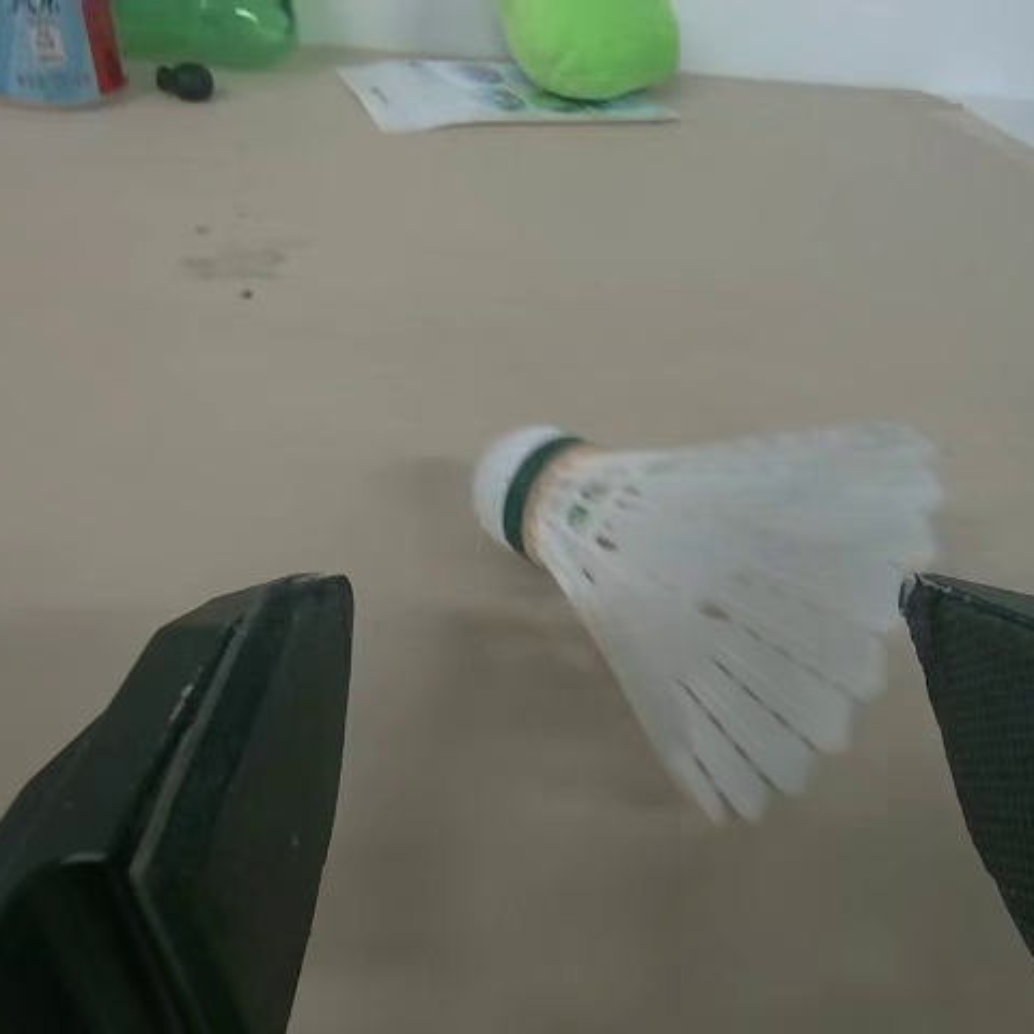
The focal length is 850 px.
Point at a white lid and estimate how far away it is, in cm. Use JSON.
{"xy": [507, 453], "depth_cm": 17.0}
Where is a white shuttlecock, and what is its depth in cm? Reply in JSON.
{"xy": [755, 615], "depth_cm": 13.7}
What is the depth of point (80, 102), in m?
0.377
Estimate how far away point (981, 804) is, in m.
0.087
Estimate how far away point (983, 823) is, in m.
0.087
